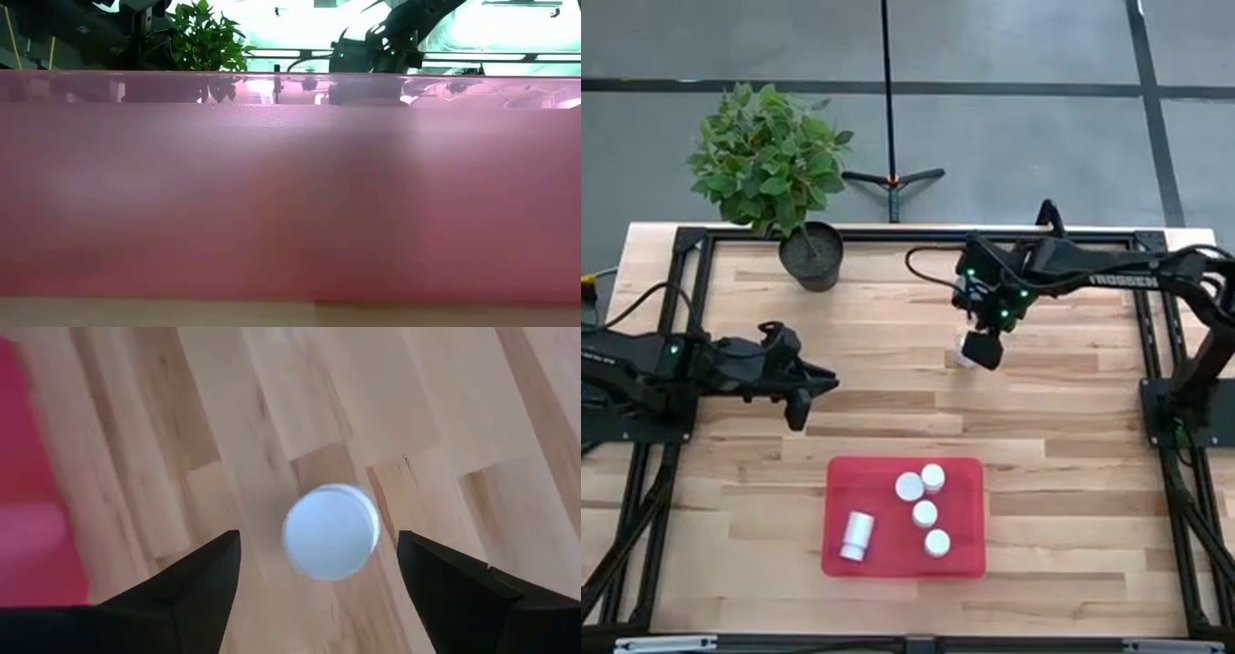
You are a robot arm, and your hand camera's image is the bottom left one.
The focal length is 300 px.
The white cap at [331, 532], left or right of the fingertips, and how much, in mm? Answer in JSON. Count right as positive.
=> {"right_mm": 3}
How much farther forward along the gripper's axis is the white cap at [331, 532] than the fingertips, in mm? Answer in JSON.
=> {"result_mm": 6}
